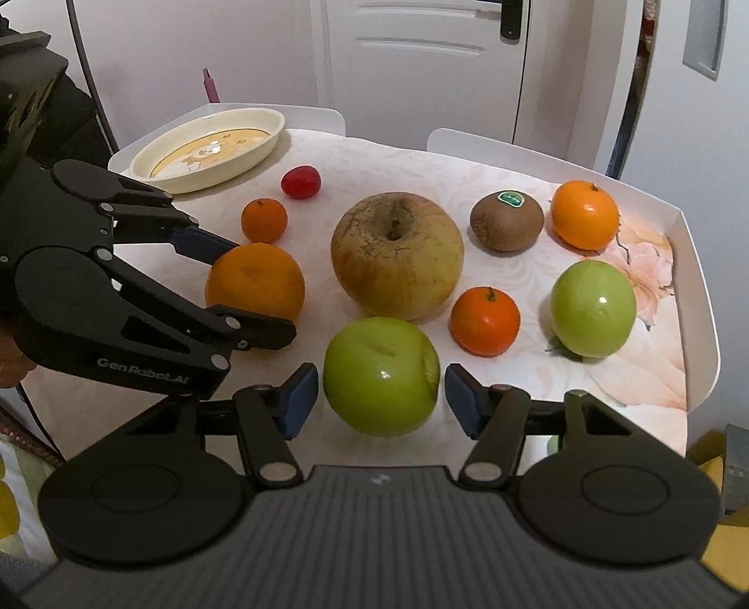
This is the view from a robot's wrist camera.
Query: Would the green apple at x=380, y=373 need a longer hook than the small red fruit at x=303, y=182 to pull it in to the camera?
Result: no
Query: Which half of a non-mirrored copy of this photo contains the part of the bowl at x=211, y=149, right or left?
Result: left
